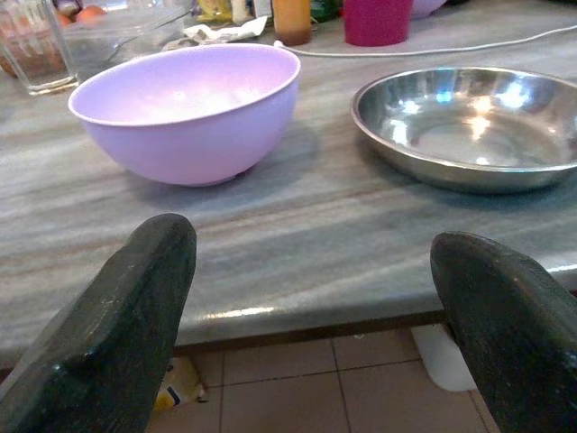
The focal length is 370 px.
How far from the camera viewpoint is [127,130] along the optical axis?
7.01 inches

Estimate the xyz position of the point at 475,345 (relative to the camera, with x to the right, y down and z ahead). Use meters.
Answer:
(0.039, 0.028, 0.079)

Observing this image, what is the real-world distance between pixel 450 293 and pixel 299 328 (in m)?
0.091

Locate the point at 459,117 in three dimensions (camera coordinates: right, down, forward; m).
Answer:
(0.123, -0.073, 0.272)

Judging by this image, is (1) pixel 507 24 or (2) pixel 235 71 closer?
(2) pixel 235 71

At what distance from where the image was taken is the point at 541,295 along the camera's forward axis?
0.063m

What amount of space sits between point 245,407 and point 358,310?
789 mm

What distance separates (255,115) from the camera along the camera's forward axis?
0.630 feet

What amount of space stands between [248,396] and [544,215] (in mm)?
820

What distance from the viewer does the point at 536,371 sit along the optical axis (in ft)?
0.197

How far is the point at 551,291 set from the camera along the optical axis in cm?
6.4

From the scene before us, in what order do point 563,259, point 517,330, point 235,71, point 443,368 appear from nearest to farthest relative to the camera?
point 517,330 < point 563,259 < point 235,71 < point 443,368

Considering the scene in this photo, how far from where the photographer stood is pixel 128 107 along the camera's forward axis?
0.256 meters

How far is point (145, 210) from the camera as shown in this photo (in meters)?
0.229

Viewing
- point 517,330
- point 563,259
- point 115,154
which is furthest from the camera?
point 115,154

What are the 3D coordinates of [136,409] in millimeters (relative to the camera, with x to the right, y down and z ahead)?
(-29, 35, 66)

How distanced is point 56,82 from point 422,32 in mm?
464

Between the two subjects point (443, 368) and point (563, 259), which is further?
point (443, 368)

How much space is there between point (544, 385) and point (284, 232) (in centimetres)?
15.0

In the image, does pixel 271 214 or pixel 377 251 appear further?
pixel 271 214

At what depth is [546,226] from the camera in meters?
0.184

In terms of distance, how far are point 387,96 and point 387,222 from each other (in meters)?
0.122

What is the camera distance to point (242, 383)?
0.875m
